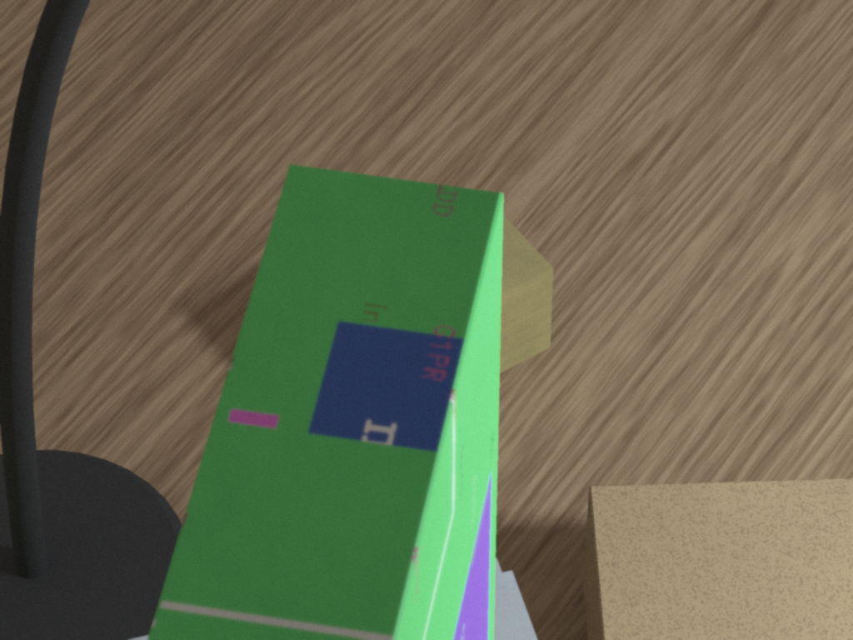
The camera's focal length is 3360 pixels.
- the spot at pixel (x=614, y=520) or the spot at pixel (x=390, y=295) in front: The spot at pixel (x=390, y=295).
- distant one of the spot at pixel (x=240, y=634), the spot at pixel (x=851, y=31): The spot at pixel (x=851, y=31).
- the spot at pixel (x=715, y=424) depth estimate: 1.53 m.
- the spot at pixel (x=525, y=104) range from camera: 1.67 m.
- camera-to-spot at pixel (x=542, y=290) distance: 1.53 m.
